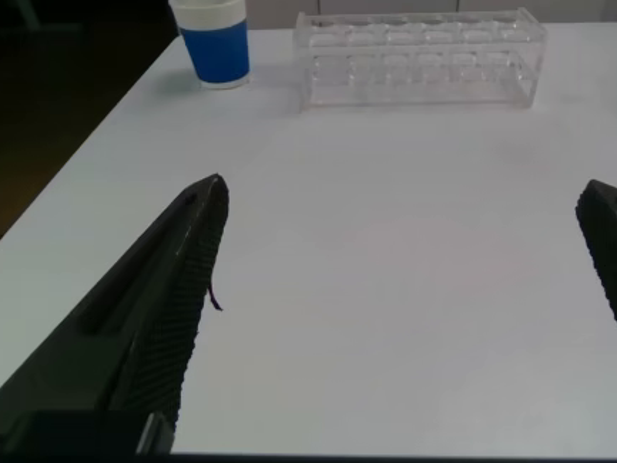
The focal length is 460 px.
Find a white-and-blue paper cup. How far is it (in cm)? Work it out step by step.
Position in the image: (211, 23)
Edge pixels: (184, 40), (247, 37)
Size in pixels = √((247 − 184)² + (40 − 37)²) = 63 px
Actual size ≈ 6.5 cm
Depth = focal length × actual size / size in pixels = 460 × 6.5 / 63 = 47.5 cm
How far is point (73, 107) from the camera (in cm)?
215.0
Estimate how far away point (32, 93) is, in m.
2.263
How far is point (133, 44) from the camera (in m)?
2.685
